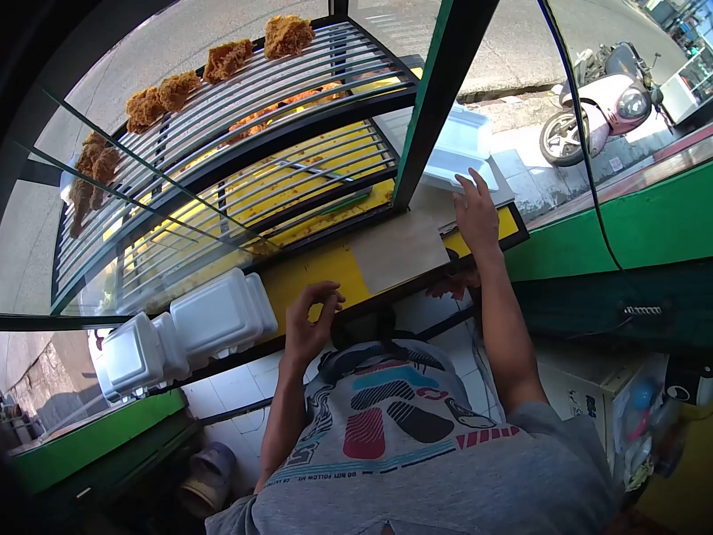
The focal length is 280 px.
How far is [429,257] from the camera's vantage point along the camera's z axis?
0.538 m

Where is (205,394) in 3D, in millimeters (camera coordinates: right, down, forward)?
(-879, 719, 1271)

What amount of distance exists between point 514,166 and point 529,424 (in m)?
1.732

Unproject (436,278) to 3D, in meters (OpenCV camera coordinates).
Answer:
(0.167, 0.023, 0.558)

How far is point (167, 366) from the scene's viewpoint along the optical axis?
16.07 inches

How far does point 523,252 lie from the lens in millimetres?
739

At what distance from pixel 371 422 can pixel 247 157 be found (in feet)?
0.971

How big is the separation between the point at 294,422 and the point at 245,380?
1.110 metres

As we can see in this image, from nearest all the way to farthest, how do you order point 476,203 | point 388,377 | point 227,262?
1. point 388,377
2. point 476,203
3. point 227,262

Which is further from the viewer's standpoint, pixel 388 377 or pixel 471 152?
pixel 471 152

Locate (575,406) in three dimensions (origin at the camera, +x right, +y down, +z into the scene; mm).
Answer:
(694, 461, 586)

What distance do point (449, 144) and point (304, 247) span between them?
40.1 centimetres

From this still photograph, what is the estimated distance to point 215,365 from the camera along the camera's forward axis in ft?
1.671

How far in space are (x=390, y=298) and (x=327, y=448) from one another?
14.62 inches

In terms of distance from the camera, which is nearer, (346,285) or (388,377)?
(388,377)

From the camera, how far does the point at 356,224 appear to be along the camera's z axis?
1.786 feet

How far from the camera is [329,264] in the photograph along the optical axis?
0.565 meters

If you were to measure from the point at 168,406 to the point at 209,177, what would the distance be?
4.774 feet

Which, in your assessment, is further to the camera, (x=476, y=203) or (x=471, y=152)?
(x=471, y=152)

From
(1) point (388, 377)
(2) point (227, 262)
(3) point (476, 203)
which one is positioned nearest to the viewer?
(1) point (388, 377)

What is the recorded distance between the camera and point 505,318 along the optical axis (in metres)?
0.363

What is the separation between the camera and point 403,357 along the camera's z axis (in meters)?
0.451

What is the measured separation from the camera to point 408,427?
23.5 cm
